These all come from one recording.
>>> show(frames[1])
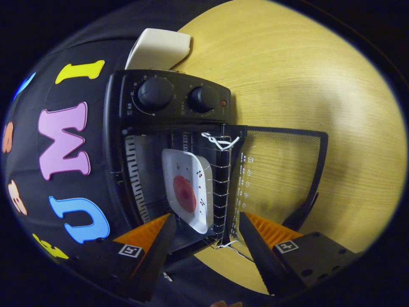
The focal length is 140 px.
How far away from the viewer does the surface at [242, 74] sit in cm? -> Depth: 19.6 cm.
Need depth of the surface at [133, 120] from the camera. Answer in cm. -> Roughly 12.0 cm.
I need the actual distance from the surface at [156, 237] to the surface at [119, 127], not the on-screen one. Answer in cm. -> Just about 11.7 cm.
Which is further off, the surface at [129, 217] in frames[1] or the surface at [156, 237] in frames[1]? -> The surface at [129, 217] in frames[1] is further away.
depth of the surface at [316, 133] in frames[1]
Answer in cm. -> Maybe 11.4 cm.
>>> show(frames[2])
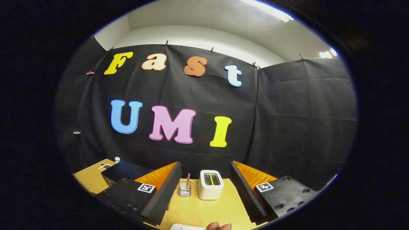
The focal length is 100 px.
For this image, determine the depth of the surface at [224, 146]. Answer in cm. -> The camera is 92.8 cm from the surface at [224, 146].
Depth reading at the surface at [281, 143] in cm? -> 72.6 cm, roughly.
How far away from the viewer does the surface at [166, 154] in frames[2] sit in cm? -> I'd say 78.7 cm.
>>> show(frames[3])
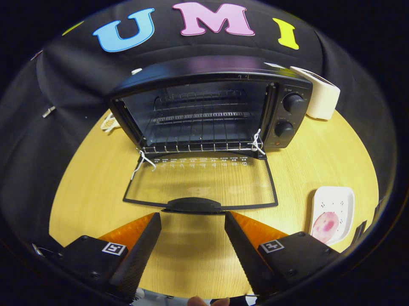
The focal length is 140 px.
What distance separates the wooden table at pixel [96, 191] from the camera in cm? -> I'd say 28.1 cm.
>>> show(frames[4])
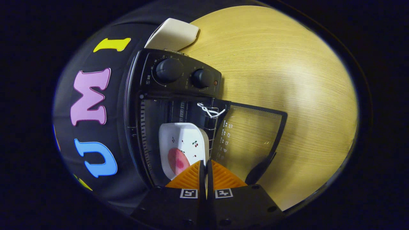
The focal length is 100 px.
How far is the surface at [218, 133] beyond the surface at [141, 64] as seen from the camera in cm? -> 15.3 cm behind.
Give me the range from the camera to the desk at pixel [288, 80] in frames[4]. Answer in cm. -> I'd say 13.3 cm.
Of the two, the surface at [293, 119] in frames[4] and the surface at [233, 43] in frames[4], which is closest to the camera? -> The surface at [293, 119] in frames[4] sits closer.
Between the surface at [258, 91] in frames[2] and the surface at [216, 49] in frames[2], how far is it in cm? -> It comes to 74.4 cm.
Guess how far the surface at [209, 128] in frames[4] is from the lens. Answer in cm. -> The camera is 19.3 cm from the surface at [209, 128] in frames[4].
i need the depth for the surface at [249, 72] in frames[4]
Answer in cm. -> That's 18.5 cm.
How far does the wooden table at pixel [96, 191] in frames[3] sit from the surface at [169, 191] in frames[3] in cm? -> Somewhere around 22.1 cm.
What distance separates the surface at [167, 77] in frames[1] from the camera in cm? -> Estimated at 13.0 cm.
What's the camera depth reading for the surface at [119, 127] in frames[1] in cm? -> Approximately 11.4 cm.
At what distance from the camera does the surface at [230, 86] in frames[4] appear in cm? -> 21.8 cm or so.
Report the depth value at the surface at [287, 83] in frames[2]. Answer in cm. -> About 74.2 cm.
